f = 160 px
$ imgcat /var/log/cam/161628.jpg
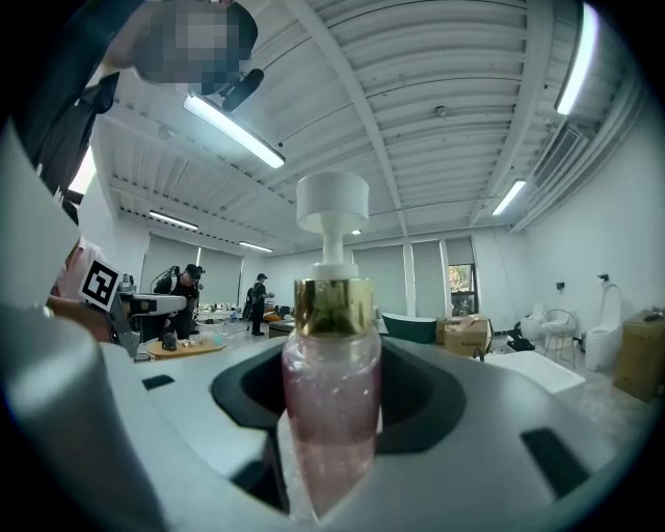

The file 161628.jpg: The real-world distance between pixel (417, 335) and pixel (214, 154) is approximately 4.83 m.
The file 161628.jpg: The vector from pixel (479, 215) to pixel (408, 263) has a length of 2.07 m.
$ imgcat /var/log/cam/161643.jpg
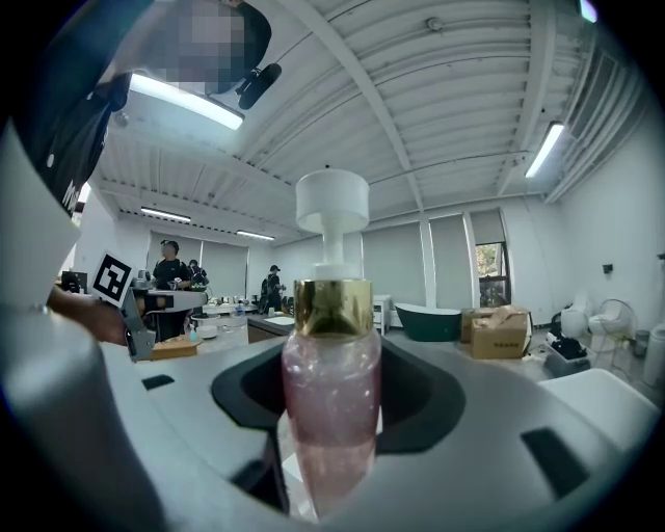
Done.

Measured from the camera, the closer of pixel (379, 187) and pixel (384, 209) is pixel (379, 187).
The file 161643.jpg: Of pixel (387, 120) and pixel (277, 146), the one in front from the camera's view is pixel (387, 120).
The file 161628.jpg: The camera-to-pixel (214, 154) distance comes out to 1.53 m.
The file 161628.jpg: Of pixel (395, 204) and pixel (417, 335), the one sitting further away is pixel (417, 335).
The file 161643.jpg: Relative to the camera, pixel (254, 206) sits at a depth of 3.26 m.
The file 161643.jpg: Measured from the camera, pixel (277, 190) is 2.39 m away.
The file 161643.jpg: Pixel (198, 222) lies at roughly 3.71 m from the camera.
